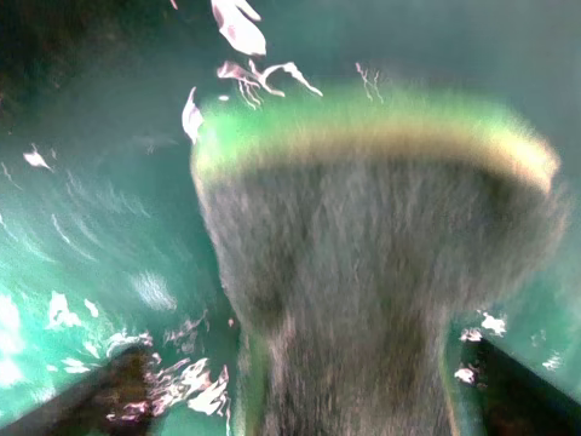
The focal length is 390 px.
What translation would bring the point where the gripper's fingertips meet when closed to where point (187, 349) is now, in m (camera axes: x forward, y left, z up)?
(0.002, 0.030, 0.002)

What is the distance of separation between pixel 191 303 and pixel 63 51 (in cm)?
5.5

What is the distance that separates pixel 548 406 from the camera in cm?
5.9

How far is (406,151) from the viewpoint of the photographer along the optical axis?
0.075 meters

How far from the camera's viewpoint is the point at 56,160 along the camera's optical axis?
0.247ft

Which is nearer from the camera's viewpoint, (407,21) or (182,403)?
(407,21)

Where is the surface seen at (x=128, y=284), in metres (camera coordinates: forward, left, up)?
(0.088, 0.035, -0.014)

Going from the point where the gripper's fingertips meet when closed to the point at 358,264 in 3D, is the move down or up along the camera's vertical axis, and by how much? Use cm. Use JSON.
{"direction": "up", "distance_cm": 2.4}

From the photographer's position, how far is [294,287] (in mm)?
84

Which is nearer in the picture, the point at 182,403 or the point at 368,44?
the point at 368,44

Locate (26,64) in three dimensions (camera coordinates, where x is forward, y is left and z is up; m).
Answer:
(0.068, 0.044, 0.026)

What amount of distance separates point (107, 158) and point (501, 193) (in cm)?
8.0

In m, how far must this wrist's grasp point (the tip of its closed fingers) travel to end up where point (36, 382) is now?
0.067

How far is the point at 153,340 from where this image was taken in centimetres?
9.5

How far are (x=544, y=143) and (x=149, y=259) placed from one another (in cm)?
8.7

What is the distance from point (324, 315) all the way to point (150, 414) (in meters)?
0.046

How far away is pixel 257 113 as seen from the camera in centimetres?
7.2

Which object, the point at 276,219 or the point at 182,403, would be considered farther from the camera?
the point at 182,403

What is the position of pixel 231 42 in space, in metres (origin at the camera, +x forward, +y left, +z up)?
(0.068, 0.010, 0.030)

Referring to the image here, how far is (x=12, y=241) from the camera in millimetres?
82

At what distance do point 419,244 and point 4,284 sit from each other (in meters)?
0.088

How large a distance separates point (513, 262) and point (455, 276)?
0.053ft

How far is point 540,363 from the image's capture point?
107 mm

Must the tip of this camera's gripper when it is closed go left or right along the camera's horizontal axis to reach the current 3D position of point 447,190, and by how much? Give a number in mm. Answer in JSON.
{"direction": "right", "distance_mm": 27}

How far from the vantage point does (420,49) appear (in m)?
0.070
